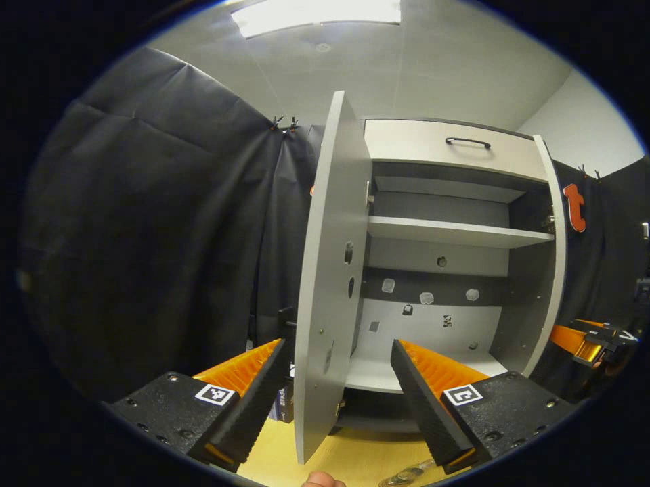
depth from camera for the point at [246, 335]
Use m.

Roughly 0.663 m

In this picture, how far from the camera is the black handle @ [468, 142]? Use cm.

Roughly 33.5 cm

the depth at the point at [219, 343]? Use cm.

Roughly 57.2 cm

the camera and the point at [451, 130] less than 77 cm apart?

Yes

